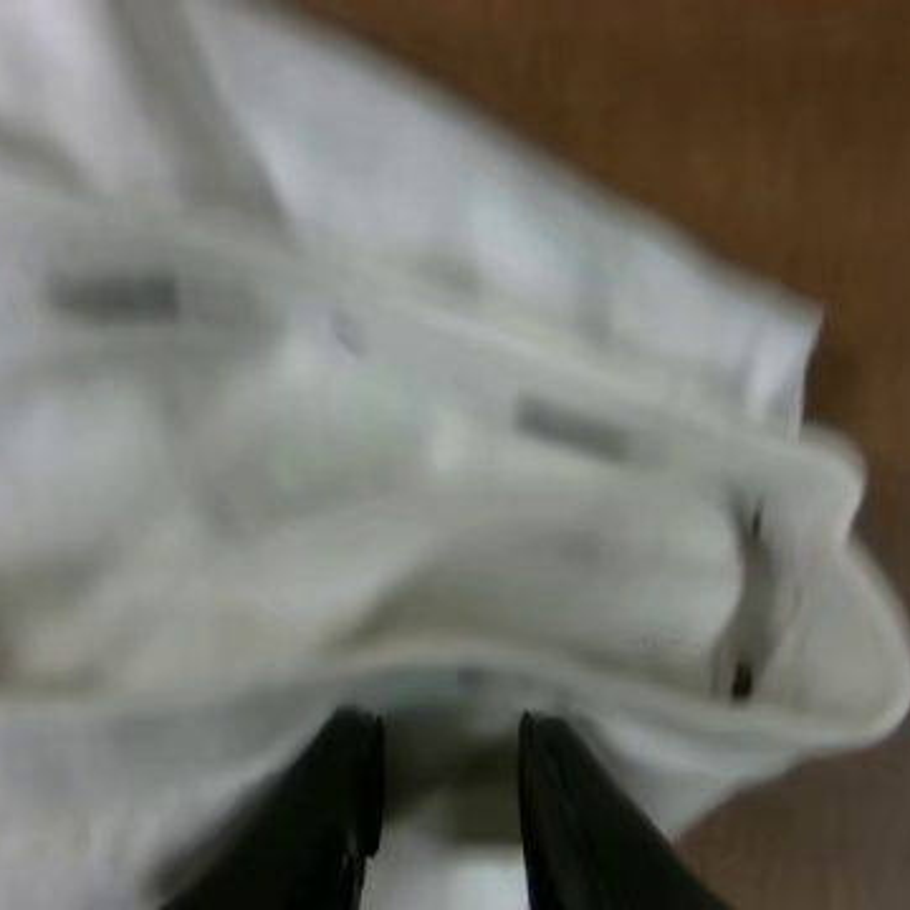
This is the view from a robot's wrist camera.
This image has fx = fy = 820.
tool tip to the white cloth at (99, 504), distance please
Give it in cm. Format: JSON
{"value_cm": 6.1}
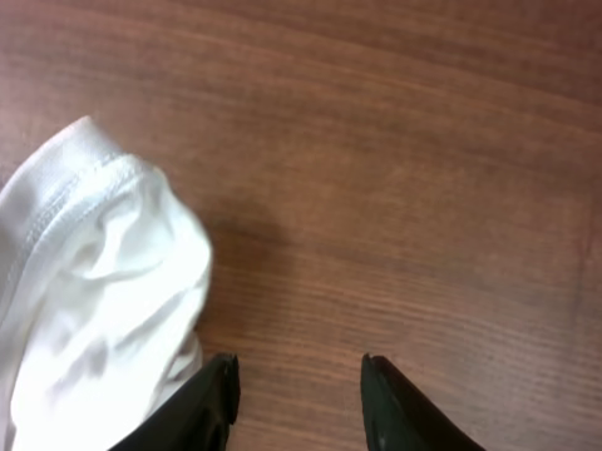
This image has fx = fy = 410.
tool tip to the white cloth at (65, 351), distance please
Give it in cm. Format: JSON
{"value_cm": 8.8}
